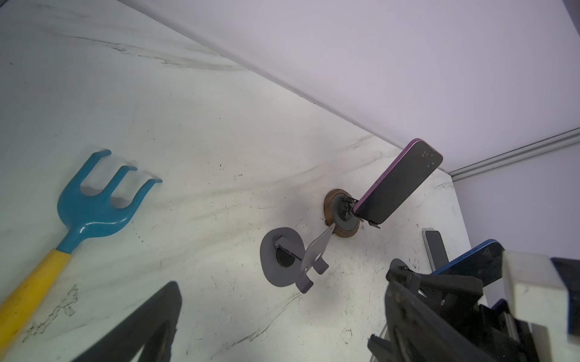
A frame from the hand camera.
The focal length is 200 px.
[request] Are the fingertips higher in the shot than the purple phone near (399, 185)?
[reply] No.
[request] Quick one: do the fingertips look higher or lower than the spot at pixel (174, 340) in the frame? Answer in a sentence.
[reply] The fingertips are higher in the frame.
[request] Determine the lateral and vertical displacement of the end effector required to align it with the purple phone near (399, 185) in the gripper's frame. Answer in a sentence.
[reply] Aligning the claw with the purple phone near (399, 185) in the gripper frame takes 18.3 cm right and 6.9 cm down.
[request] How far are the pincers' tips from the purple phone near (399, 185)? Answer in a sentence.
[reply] The gap between the jaw tips and the purple phone near (399, 185) is about 29.8 cm.
